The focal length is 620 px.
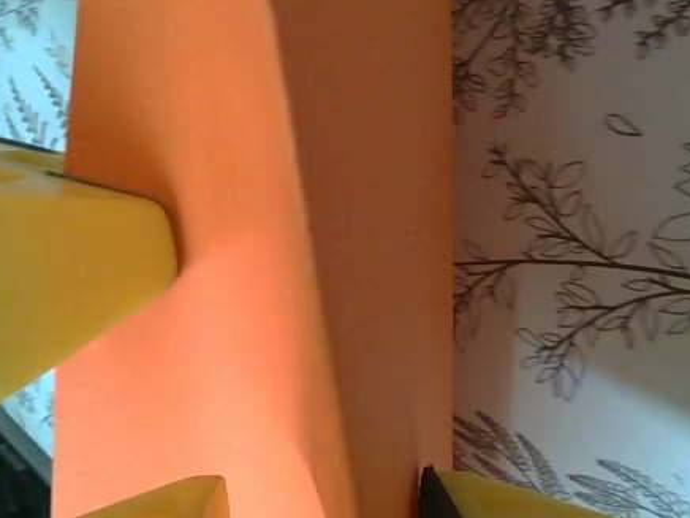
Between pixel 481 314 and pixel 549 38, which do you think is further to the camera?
pixel 481 314

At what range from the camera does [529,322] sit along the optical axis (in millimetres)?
117

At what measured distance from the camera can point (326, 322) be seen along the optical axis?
0.09m

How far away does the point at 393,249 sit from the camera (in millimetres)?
98

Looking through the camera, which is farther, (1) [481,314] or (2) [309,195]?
(1) [481,314]

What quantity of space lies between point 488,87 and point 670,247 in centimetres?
4.0

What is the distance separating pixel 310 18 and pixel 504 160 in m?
0.04

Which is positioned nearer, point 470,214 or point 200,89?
point 200,89

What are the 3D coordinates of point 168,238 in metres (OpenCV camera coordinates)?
(-0.030, -0.004, 0.106)

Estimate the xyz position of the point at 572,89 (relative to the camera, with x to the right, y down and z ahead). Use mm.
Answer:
(36, -27, 100)

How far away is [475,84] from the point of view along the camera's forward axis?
0.11m

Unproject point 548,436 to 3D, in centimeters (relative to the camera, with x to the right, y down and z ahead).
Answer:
(4.0, 3.5, 12.1)

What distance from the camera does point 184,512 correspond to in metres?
0.07

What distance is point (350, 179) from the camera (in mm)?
92

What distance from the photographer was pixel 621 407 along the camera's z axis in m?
0.11

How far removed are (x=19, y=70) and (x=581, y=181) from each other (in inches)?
9.20

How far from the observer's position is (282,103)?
8.8 cm

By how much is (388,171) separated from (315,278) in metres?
0.02

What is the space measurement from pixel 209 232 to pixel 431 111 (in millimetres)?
42

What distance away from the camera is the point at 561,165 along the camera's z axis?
0.10 meters

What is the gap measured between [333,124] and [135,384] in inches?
2.43
